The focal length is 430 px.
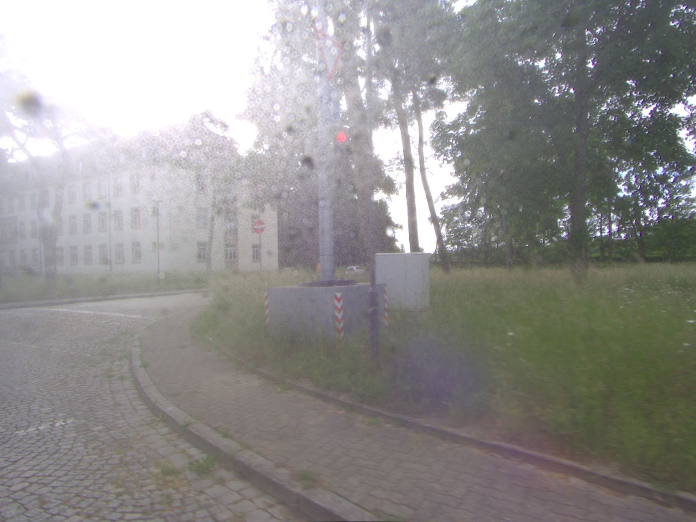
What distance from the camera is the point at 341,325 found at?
5824mm

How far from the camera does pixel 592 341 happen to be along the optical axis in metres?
4.26

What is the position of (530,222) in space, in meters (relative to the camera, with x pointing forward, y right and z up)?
(16.83, 7.25, 1.45)

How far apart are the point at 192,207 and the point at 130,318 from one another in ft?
111

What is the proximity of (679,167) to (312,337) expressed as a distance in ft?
52.9

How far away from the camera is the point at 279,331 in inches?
245

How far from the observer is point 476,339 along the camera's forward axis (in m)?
5.44

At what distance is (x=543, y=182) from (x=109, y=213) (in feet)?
151

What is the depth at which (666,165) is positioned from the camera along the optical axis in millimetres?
14385

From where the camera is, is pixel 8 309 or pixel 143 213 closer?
pixel 8 309

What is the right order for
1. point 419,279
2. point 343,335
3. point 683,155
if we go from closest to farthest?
point 343,335 < point 419,279 < point 683,155

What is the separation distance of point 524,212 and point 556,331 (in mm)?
14101

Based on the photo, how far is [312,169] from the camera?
6.97m

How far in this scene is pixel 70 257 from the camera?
5217 cm

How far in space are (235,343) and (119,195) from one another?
4698cm

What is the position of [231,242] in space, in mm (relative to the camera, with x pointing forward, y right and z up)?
(49965, -13536, 2009)

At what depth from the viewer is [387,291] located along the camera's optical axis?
23.1 feet

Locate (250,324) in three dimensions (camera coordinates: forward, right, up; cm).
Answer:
(636, -145, -91)

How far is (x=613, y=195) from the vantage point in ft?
53.0

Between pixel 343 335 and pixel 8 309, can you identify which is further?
pixel 8 309

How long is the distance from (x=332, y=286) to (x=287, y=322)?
833 millimetres

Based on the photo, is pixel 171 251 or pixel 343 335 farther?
pixel 171 251

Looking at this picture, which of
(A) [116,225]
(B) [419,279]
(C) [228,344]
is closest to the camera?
(C) [228,344]
